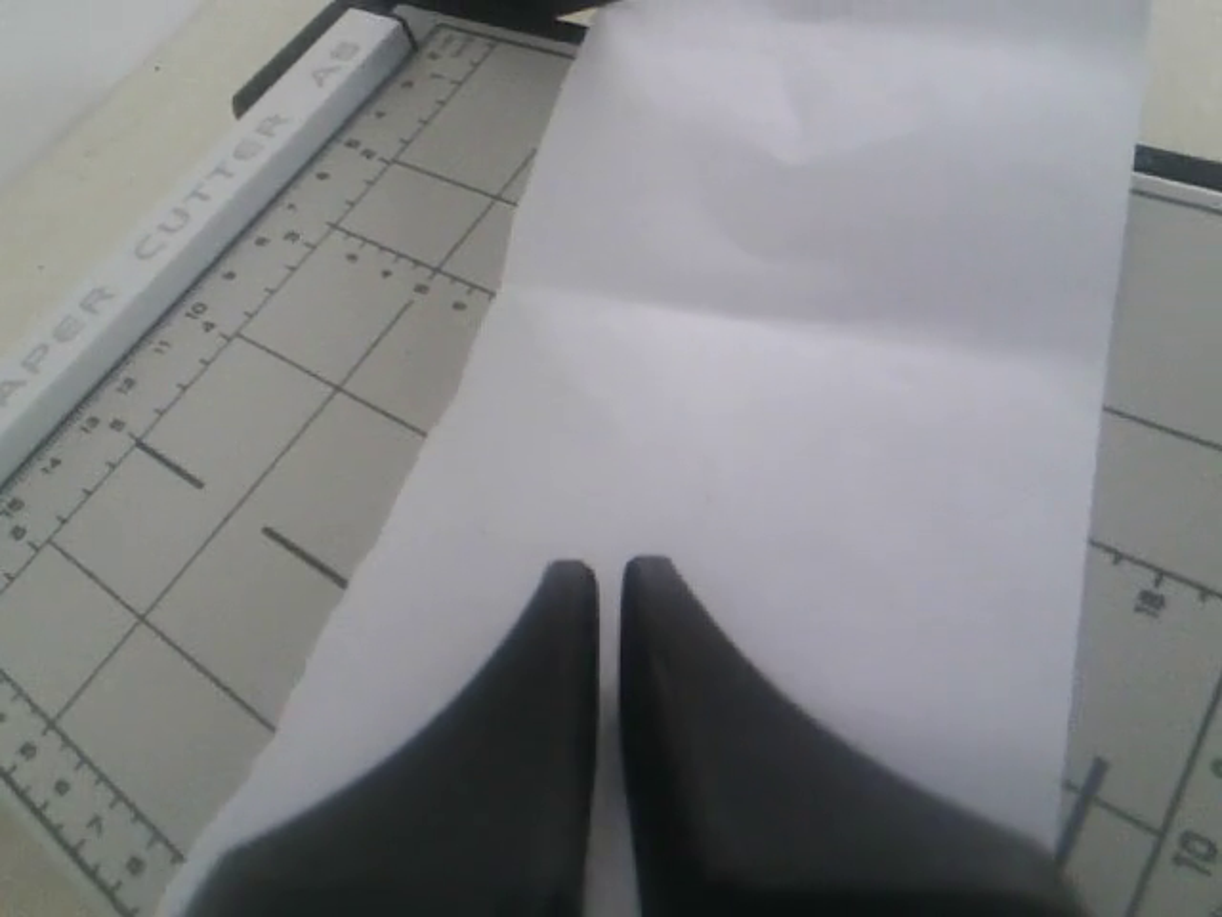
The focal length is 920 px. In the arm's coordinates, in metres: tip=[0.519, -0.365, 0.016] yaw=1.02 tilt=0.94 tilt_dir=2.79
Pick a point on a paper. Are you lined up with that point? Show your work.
Paper: at (791, 352)
Spot straight below the gripper: (616, 663)
Gap right in the image ≈ 0.030 m
Gap up in the image ≈ 0.052 m
Image right, in the arm's axes = (cos(yaw), sin(yaw)) = (cos(1.02), sin(1.02)) = (0.523, 0.852)
Image up, in the arm's axes = (-sin(yaw), cos(yaw)) = (-0.852, 0.523)
Move = gap right * image right + gap up * image up = 0.030 * (0.523, 0.852) + 0.052 * (-0.852, 0.523) = (-0.029, 0.053) m
New position = tip + move = (0.519, -0.365) + (-0.029, 0.053) = (0.490, -0.312) m
Length of the move = sqrt((-0.029)^2 + 0.053^2) = 0.060 m
Lined up (within 0.02 m)? 0.060 >= 0.02, so no
